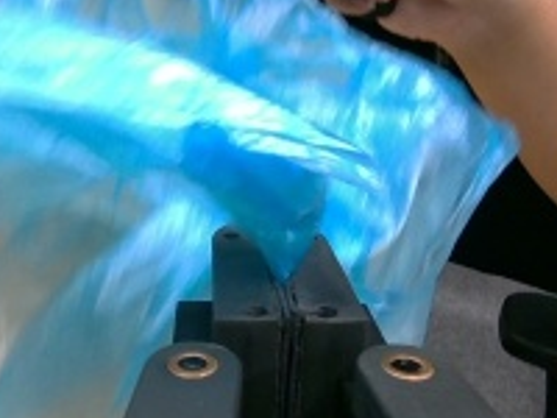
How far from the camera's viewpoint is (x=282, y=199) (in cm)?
11.6

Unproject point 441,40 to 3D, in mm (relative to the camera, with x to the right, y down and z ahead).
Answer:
(91, -95, 360)

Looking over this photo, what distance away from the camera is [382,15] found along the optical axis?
345 millimetres

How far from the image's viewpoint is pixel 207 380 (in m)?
0.070

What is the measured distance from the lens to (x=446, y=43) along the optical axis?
1.183ft

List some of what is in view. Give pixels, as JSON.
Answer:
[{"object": "blue bag", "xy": [40, 118]}]

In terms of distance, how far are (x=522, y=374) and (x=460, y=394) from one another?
153.2cm

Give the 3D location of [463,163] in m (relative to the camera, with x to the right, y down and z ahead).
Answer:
(0.052, -0.013, 0.179)

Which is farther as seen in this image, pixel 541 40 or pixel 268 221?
pixel 541 40

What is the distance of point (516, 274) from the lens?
1482 mm

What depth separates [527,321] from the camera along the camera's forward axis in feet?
1.744

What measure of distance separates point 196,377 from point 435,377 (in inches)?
1.13

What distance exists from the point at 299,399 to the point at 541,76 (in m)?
0.338

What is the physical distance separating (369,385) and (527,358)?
19.27 inches

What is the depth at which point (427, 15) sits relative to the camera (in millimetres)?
344

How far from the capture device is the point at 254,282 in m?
0.095
